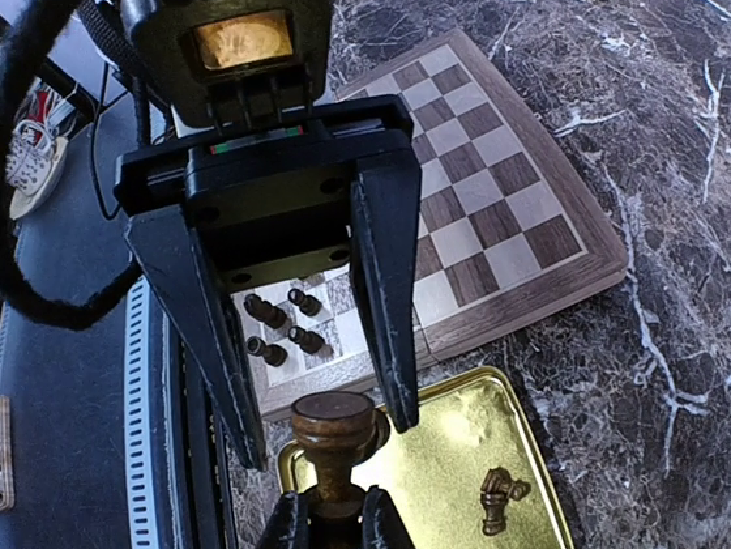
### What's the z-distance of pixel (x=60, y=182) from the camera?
The range from the camera to pixel (x=60, y=182) is 68.2 centimetres.

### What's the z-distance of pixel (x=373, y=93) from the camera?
The range from the camera to pixel (x=373, y=93) is 40.2 centimetres.

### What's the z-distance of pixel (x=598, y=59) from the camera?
The range from the camera to pixel (x=598, y=59) is 35.8 centimetres.

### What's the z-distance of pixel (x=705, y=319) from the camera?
The range from the camera to pixel (x=705, y=319) is 24.3 centimetres.

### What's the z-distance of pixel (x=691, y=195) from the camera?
The range from the camera to pixel (x=691, y=195) is 27.8 centimetres.

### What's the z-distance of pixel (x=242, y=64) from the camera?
The range from the camera to pixel (x=242, y=64) is 8.3 centimetres.

